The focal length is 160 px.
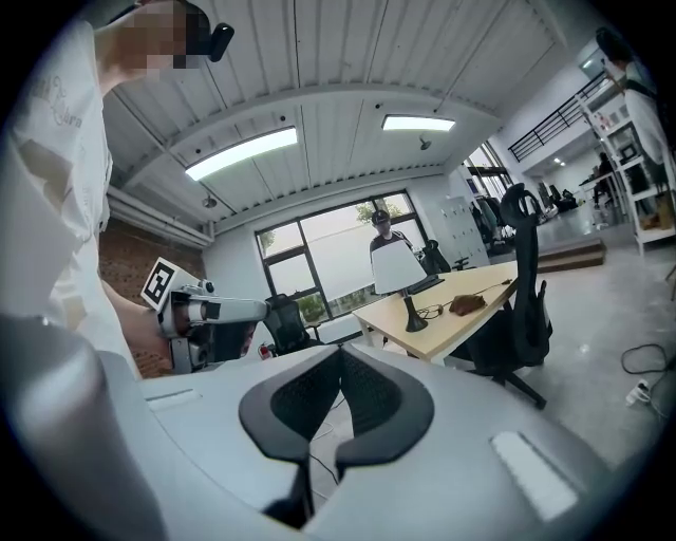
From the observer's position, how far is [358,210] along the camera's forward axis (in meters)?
3.347

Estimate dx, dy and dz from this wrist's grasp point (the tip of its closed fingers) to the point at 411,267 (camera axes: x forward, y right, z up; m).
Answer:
(0.450, 0.266, 0.052)

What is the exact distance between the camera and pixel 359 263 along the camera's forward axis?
10.543 feet

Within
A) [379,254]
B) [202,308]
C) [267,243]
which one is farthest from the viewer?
[267,243]

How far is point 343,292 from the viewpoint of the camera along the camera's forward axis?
3113 millimetres

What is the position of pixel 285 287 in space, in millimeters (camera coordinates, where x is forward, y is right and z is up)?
(3023, -1086, -399)

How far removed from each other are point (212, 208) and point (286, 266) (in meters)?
1.732

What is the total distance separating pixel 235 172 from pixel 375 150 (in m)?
2.241

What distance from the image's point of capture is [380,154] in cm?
248.1

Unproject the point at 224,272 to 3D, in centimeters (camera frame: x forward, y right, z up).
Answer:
(265.5, -223.0, -8.5)

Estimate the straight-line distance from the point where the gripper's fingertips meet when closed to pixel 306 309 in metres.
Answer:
3.067

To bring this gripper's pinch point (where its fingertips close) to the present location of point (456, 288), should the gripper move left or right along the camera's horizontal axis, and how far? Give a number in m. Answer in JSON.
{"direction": "right", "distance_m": 0.716}

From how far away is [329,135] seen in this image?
1.777m

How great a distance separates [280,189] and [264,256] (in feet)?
4.380

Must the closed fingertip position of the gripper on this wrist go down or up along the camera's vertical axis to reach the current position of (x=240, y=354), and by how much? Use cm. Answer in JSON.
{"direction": "down", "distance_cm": 7.1}

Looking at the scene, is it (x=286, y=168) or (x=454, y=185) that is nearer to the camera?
(x=286, y=168)

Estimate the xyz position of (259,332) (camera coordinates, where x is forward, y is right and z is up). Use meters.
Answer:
(2.583, -1.476, -1.171)

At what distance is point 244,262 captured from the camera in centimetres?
272.7

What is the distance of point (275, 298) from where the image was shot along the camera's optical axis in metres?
2.005

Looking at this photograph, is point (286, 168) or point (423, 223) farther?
point (423, 223)

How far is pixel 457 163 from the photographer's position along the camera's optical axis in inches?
111.71

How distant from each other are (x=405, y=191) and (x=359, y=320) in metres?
3.463

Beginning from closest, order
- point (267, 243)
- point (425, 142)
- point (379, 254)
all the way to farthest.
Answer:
point (379, 254)
point (425, 142)
point (267, 243)

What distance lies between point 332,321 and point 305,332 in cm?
91.5

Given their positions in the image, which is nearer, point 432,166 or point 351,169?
point 351,169

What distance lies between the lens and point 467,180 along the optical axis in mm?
3390

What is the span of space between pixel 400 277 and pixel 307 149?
2276mm
